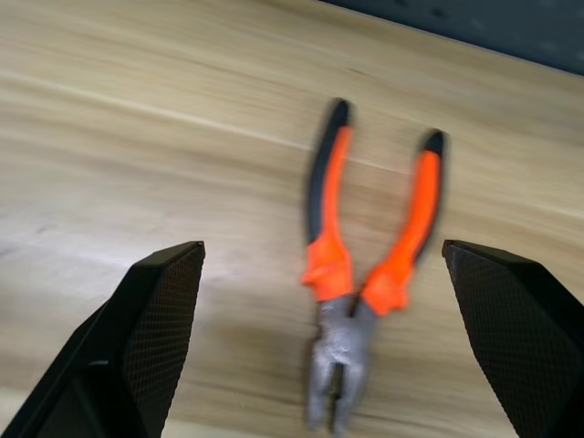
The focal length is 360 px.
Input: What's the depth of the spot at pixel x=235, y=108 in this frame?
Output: approximately 0.200 m
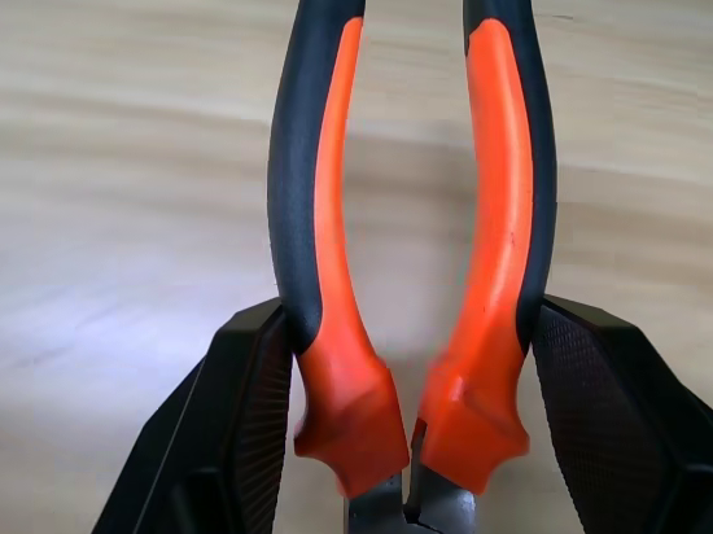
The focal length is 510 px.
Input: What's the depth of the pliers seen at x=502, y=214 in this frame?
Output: approximately 0.090 m
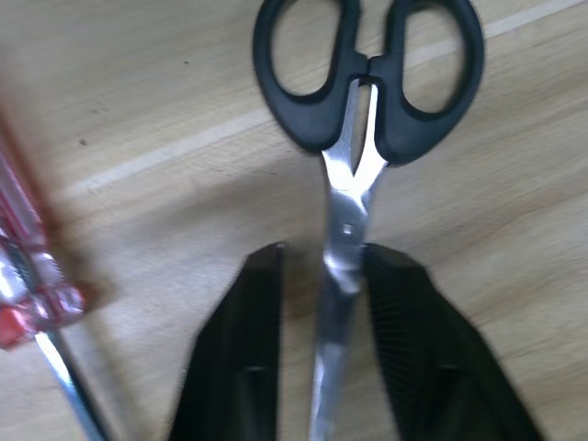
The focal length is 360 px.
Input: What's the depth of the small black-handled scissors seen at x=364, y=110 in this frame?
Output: approximately 0.102 m
